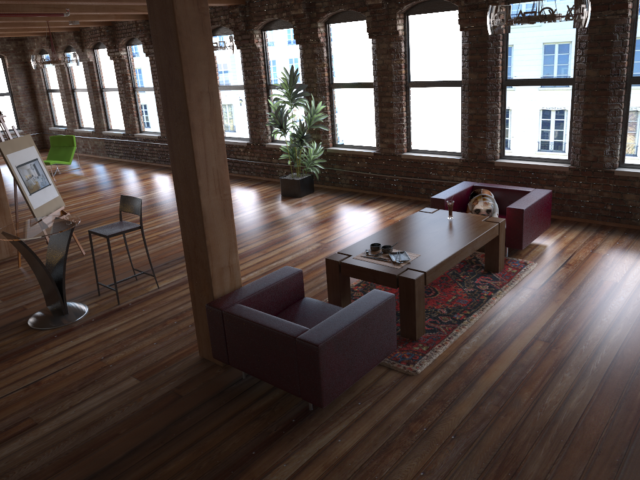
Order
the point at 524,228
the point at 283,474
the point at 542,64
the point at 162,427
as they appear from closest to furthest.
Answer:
the point at 283,474 < the point at 162,427 < the point at 524,228 < the point at 542,64

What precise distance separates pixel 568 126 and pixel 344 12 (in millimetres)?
3781

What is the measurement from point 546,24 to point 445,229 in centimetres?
200

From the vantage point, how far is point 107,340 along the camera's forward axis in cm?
483

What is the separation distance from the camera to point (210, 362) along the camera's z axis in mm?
4352

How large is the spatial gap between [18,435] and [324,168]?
630 centimetres

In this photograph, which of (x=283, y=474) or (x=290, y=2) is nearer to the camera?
(x=283, y=474)

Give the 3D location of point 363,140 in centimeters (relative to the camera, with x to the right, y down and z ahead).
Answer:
(71, -119, 900)

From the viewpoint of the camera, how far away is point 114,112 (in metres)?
13.7

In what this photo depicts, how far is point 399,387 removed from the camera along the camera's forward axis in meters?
3.87

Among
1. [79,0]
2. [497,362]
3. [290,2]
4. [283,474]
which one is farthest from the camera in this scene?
[290,2]

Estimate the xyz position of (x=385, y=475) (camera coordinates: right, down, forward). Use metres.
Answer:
(0.36, 1.45, 3.09)

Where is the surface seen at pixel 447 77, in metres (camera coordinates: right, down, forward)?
(1.80, -1.92, 7.79)

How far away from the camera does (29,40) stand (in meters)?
15.1

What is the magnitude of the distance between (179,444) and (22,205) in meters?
7.92

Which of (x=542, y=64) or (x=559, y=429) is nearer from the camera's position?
(x=559, y=429)

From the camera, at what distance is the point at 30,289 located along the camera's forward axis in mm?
6082

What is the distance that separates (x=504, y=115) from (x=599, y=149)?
1.29 meters

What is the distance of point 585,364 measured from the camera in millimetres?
3977

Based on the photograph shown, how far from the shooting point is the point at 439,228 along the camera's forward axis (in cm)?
537

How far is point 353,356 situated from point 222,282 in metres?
1.17

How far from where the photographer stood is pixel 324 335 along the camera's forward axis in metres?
3.44
